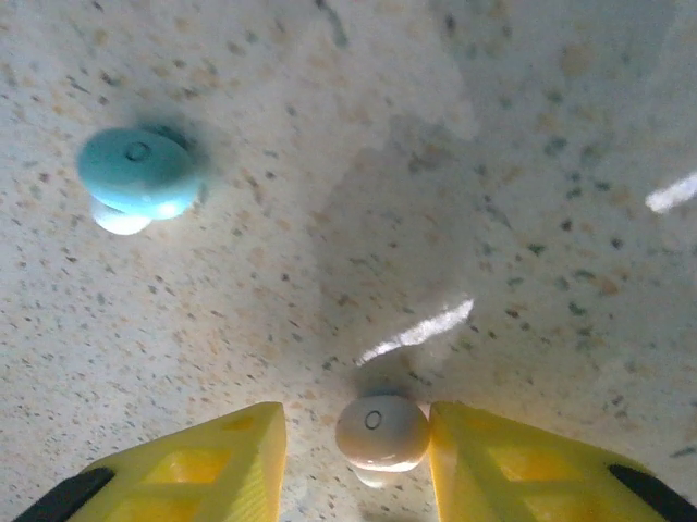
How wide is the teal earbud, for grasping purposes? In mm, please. 19
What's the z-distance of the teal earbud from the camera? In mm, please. 74
